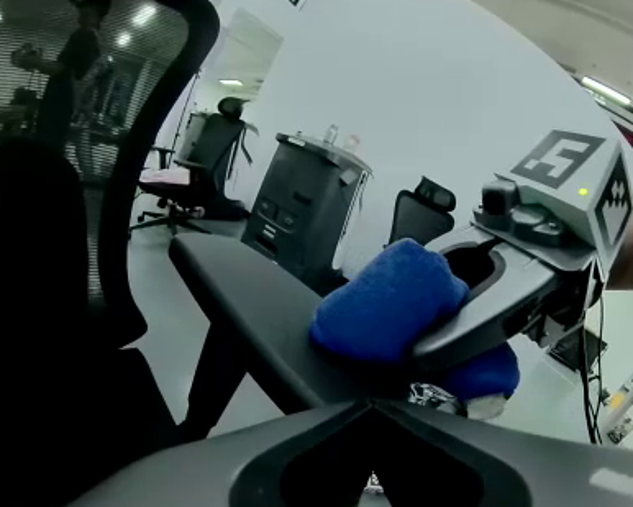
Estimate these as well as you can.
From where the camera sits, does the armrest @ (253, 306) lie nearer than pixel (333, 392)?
No.
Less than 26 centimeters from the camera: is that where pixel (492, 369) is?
Yes.
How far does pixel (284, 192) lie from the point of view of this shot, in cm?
Looks like 157.6 centimeters.
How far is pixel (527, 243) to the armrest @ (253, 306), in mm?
Around 185 millimeters.
